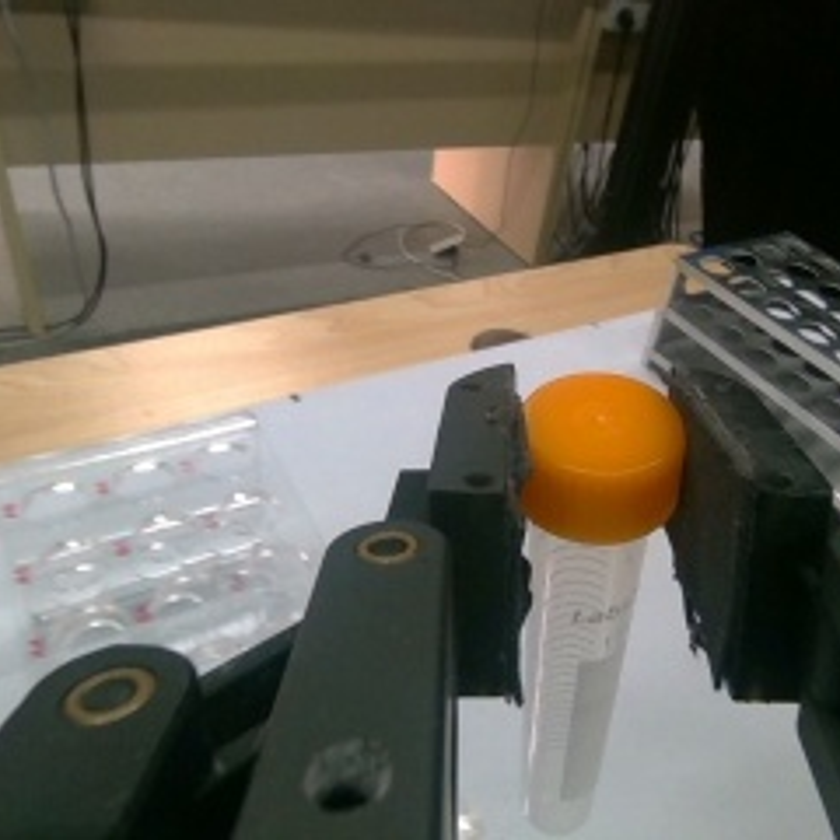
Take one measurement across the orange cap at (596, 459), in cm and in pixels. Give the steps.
True size ≈ 1.7 cm
Edges: (535, 457), (682, 462)
Apparent size = √((682 - 535)² + (462 - 457)²) = 147 px
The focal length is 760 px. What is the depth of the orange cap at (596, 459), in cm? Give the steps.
Distance from the camera = focal length · true size / apparent size = 760 · 1.7 / 147 = 8.8 cm
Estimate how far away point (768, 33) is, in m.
1.25
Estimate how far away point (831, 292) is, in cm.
41.4
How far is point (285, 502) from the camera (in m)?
0.23
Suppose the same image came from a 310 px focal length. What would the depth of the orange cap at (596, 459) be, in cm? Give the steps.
Distance from the camera = focal length · true size / apparent size = 310 · 1.7 / 147 = 3.6 cm
